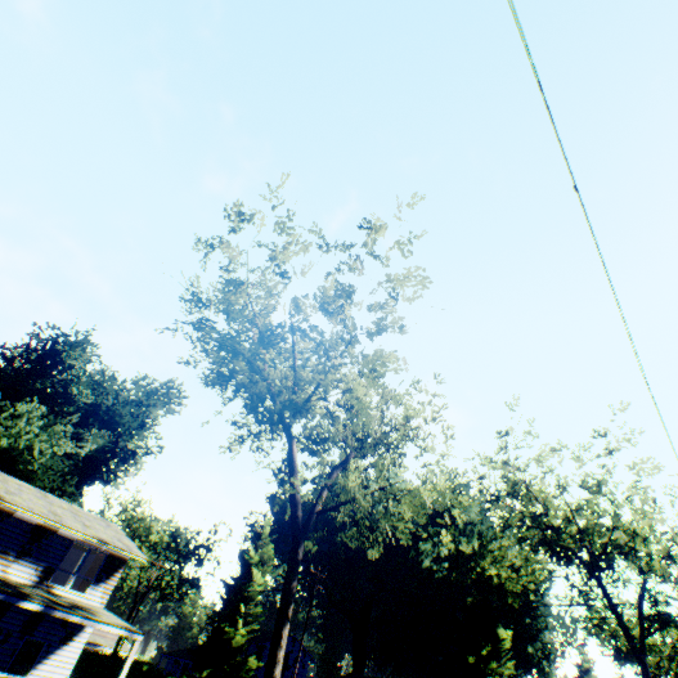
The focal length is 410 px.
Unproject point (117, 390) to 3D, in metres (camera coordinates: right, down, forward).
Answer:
(-25.07, 5.86, 48.70)

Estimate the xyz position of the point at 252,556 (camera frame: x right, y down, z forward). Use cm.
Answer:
(-998, 2577, 5031)

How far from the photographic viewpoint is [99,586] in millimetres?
25593

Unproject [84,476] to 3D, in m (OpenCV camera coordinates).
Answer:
(-23.88, 12.99, 40.70)

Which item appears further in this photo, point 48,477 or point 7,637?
point 48,477

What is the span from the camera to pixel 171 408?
48.2m

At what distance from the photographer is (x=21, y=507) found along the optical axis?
22567 millimetres

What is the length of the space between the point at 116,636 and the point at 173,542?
90.5ft

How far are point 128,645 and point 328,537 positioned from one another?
43.6 meters

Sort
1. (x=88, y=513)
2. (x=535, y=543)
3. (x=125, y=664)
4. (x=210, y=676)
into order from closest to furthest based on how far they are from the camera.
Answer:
(x=125, y=664) → (x=88, y=513) → (x=535, y=543) → (x=210, y=676)

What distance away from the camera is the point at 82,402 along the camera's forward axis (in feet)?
153

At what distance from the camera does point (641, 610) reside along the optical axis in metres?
34.0

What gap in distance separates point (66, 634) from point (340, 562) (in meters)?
40.6

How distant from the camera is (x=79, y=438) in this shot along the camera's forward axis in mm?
40019

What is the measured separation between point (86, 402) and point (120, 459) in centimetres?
1028

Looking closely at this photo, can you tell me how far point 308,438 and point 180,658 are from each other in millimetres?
55388

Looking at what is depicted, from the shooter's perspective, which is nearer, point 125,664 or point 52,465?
point 125,664

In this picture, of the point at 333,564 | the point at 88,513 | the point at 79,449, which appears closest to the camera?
the point at 88,513

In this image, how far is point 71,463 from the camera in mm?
40462

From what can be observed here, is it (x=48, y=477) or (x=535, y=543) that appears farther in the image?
(x=48, y=477)

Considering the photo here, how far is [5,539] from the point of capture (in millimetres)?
22830

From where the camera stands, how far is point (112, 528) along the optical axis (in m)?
29.8

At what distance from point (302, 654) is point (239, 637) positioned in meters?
27.2
